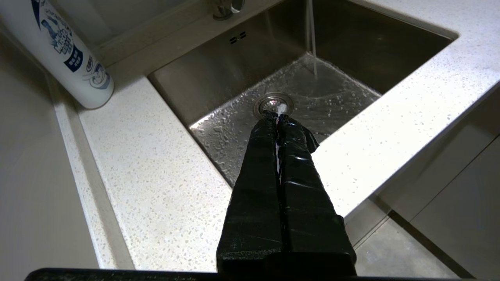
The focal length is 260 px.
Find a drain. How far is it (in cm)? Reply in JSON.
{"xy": [275, 102], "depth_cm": 73.8}
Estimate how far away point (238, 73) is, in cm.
72.2
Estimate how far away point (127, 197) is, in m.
0.381
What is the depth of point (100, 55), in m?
0.575
